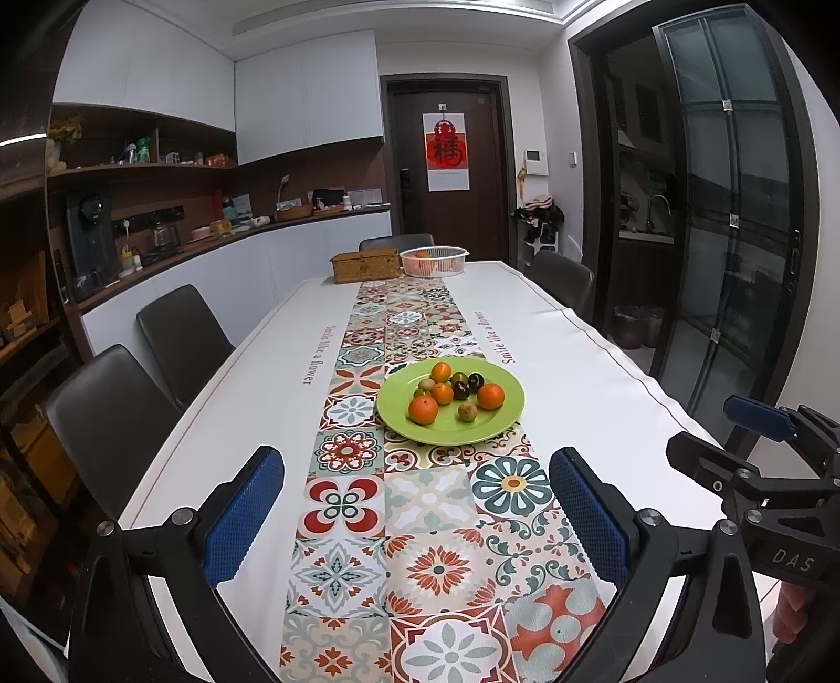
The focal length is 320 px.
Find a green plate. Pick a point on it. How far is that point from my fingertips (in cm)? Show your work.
Where the fingertips would meet: at (415, 441), depth ≈ 13.1 cm
Green plate: at (447, 430), depth ≈ 43.0 cm
Ahead = object depth − fingertip depth = 43.0 − 13.1 = 29.9 cm
Right of the fingertips ≈ 4.3 cm
Down from the fingertips ≈ 6.5 cm
Total distance = √(ahead² + right² + down²) = √(29.9² + 4.3² + 6.5²) = 30.9 cm
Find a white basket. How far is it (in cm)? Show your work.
Location: (439, 261)
Edges: (402, 262), (464, 262)
Apparent size = 464 − 402 = 62 px
Real size ≈ 23.6 cm
Distance = focal length × real size ÷ apparent size = 320 × 23.6 ÷ 62 = 121.8 cm
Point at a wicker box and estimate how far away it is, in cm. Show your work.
Location: (377, 264)
Edges: (333, 269), (398, 262)
Apparent size = √((398 − 333)² + (269 − 262)²) = 65 px
Real size ≈ 25.1 cm
Distance = focal length × real size ÷ apparent size = 320 × 25.1 ÷ 65 = 123.6 cm
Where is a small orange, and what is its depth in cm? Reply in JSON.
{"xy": [491, 397], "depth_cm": 44.5}
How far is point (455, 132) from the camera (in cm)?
210.3
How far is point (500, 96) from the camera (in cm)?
184.3
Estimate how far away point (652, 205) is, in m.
2.11
